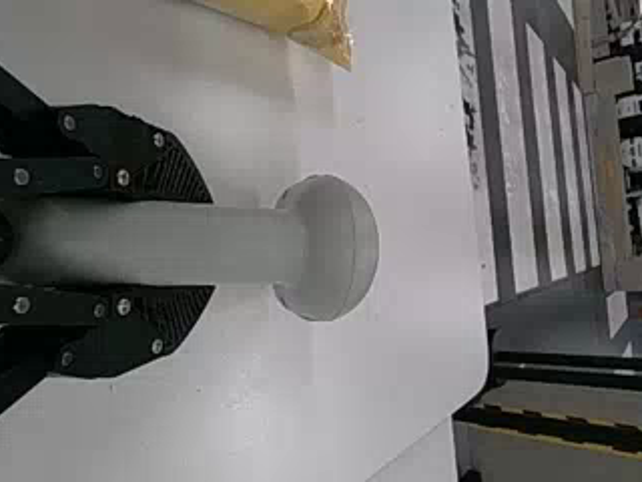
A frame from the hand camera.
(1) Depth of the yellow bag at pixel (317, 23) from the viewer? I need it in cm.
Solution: Somewhere near 24.0 cm.
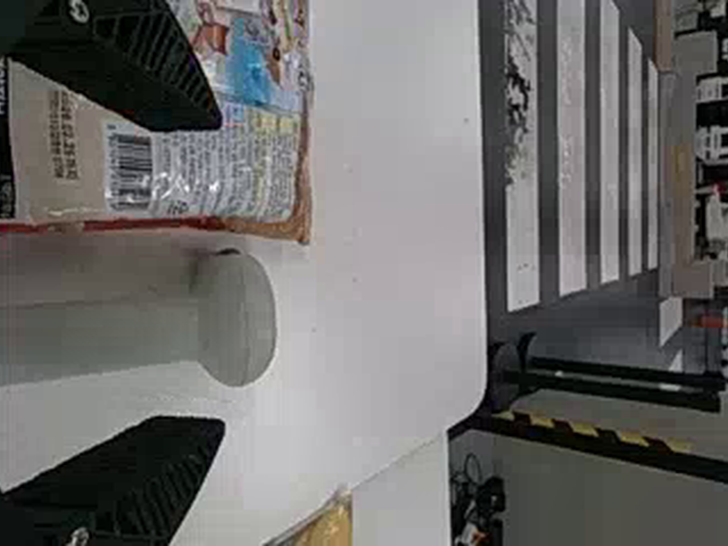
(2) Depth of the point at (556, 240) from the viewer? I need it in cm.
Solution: Somewhere near 284.8 cm.
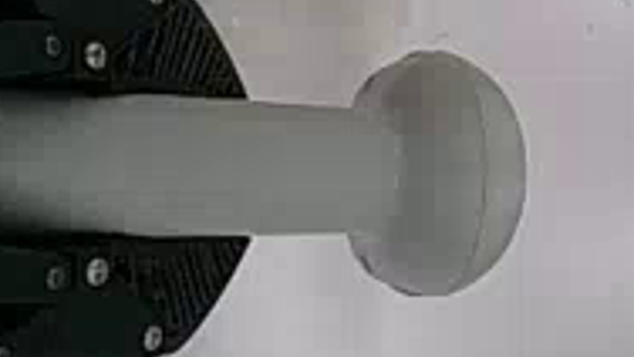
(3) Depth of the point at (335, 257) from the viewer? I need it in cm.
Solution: Somewhere near 31.4 cm.
